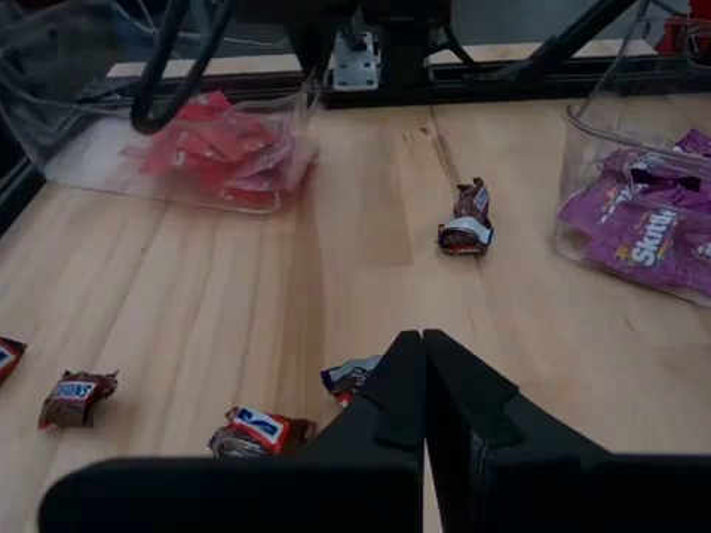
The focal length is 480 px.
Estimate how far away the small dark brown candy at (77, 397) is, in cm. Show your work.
Real size ≈ 2.8 cm
Edge pixels: (77, 373), (77, 425)
Apparent size = 425 − 373 = 52 px
Depth = focal length × real size / apparent size = 480 × 2.8 / 52 = 25.8 cm
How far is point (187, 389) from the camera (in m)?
0.285
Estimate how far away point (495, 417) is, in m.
0.066
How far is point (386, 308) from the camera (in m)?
0.328
